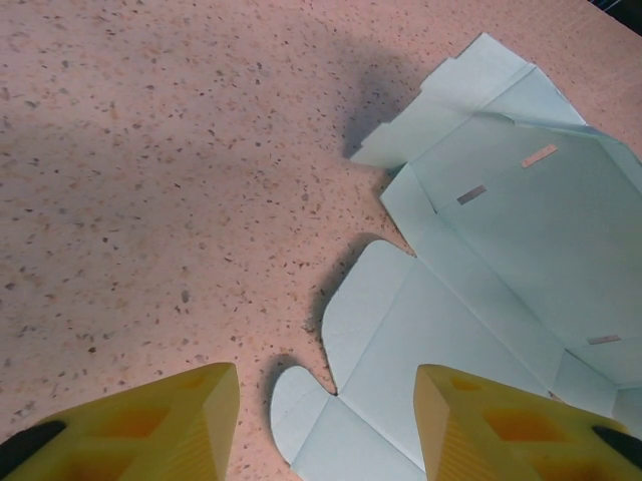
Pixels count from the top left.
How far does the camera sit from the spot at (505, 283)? Approximately 28.2 cm.
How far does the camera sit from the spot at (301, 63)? Approximately 24.7 cm.
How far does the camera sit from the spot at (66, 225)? Approximately 16.1 cm.
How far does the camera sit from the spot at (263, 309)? Approximately 19.3 cm.
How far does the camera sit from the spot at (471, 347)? Approximately 25.4 cm.
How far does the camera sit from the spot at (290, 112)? Approximately 23.3 cm.
